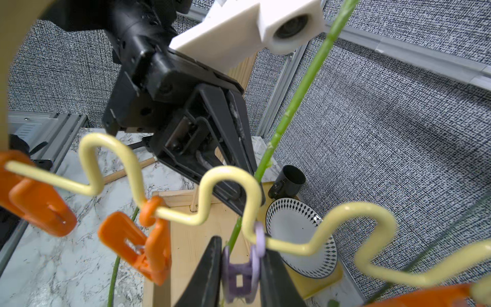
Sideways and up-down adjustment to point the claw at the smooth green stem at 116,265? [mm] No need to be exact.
left by 246, down by 257
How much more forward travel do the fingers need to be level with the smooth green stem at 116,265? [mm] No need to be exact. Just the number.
144
